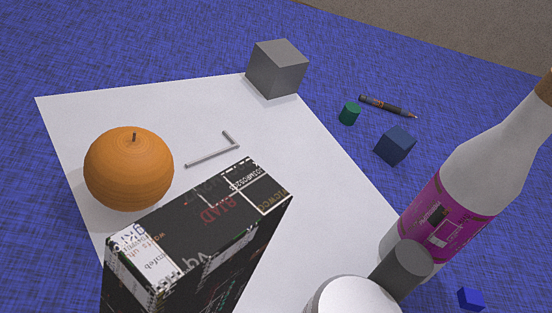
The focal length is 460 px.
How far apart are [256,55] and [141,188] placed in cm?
26.8

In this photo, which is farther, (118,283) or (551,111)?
(551,111)

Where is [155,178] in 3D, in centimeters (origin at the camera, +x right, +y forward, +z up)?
(-9.8, 37.3, -1.8)

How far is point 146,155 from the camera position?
14.56 inches

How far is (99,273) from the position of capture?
360 mm

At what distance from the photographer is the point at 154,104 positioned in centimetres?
51.2

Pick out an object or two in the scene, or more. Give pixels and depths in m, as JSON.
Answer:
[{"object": "cylinder", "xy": [403, 268], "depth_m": 0.373}, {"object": "hex key", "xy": [217, 152], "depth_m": 0.483}, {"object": "pen", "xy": [385, 106], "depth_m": 0.641}, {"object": "cap", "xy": [349, 113], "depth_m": 0.582}]

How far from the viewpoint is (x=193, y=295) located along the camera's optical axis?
0.236 metres

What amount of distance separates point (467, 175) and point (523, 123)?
5.6 centimetres

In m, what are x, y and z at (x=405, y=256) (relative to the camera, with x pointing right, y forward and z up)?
(0.107, 0.381, -0.083)

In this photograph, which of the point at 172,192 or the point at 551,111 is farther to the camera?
the point at 172,192

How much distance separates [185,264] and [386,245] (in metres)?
0.288

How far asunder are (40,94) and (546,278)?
58.2 centimetres

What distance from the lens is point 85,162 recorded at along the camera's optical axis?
37.3cm

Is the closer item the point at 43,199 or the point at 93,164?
the point at 93,164

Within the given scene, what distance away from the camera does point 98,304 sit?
0.344 metres

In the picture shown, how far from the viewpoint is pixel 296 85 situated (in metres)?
0.598

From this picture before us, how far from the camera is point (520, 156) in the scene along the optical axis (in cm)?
34.0
